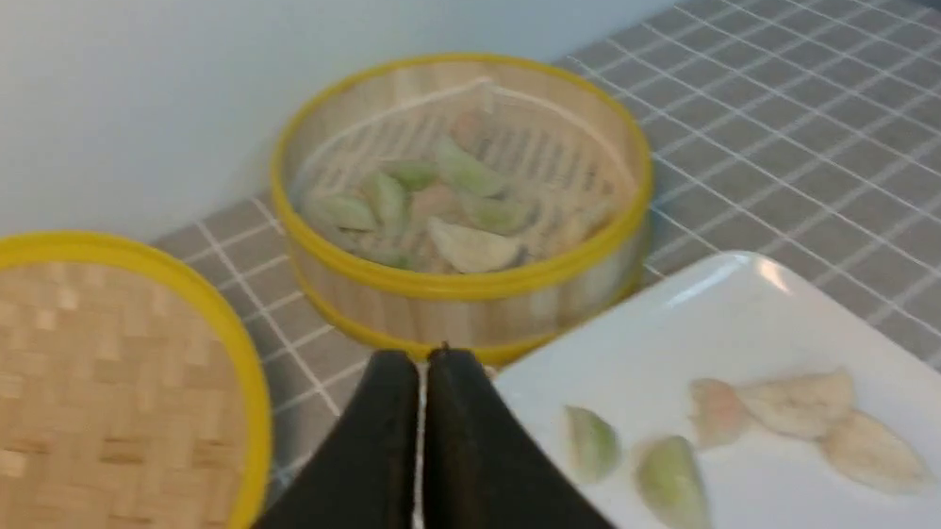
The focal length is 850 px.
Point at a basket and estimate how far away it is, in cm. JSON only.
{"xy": [565, 143], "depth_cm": 64.1}
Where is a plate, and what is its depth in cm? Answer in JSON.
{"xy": [733, 322], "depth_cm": 53.5}
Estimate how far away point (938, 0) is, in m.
1.224
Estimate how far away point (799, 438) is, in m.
0.469
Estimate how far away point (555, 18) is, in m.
0.784
